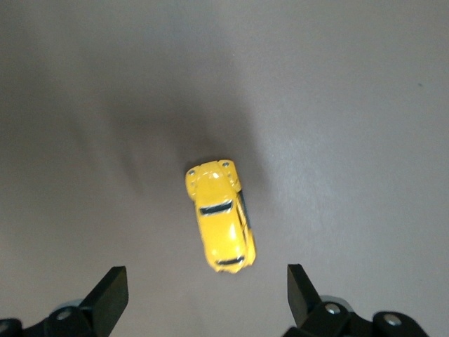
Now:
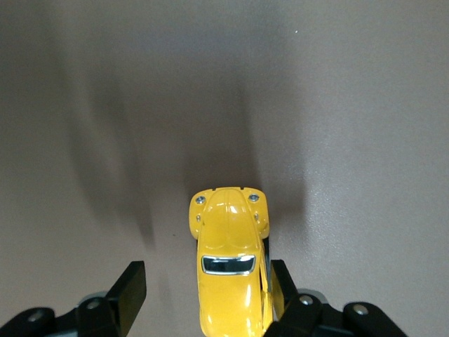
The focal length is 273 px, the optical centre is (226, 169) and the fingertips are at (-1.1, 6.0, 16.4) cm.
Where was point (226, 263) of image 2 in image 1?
[215, 208]
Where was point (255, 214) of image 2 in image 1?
[228, 174]
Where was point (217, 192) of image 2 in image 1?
[202, 166]
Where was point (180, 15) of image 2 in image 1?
[158, 56]
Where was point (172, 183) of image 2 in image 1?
[171, 167]
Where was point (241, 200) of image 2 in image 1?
[218, 168]
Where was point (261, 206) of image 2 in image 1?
[231, 168]
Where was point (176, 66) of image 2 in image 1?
[160, 89]
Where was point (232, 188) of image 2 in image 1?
[211, 162]
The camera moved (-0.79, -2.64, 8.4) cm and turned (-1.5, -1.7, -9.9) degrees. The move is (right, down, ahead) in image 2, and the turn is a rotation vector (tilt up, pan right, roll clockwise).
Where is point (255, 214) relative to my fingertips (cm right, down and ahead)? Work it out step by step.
Same point in image 1: (228, 174)
Lens distortion: small
Without the rotation = (228, 174) rotated by (1.5, 1.7, 9.9) degrees = (236, 168)
Disparity in y = 168 - 214 = -46 px
Pixels from centre = 168 - 169 = -1 px
Depth = (focal length * move down - pixels from centre * move ahead) / disparity = (273 * (-2.64) - (-1) * 8.4) / (-46) = (-720.72 - (-8.4)) / (-46) = -712.32 / (-46) = 15.5 cm
Right of the camera = (x - centre x) * depth / focal length = (255 - 226) * 15.5 / 273 = 1.6 cm
Down from the camera = (y - centre y) * depth / focal length = (214 - 169) * 15.5 / 273 = 2.6 cm
Offset = (right, down, depth) - fingertips = (1.6, 2.6, 15.5) - (-1.1, 6.0, 16.4) = (2.7, -3.4, -0.9) cm
Between the fingers? no
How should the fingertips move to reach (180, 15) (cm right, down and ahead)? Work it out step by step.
Same point in image 1: (158, 56)
Lens distortion: small
Without the rotation = (158, 56) rotated by (1.5, 1.7, 9.9) degrees = (187, 39)
Disparity in y = 39 - 15 = 24 px
Pixels from centre = 39 - 169 = -130 px
Depth = (focal length * move down - pixels from centre * move ahead) / disparity = (273 * (-2.64) - (-130) * 8.4) / 24 = (-720.72 - (-1092)) / 24 = 371.28 / 24 = 15.5 cm
Right of the camera = (x - centre x) * depth / focal length = (180 - 226) * 15.5 / 273 = -2.6 cm
Down from the camera = (y - centre y) * depth / focal length = (15 - 169) * 15.5 / 273 = -8.7 cm
Offset = (right, down, depth) - fingertips = (-2.6, -8.7, 15.5) - (-1.1, 6.0, 16.4) = (-1.5, -14.7, -0.9) cm
Between the fingers? no
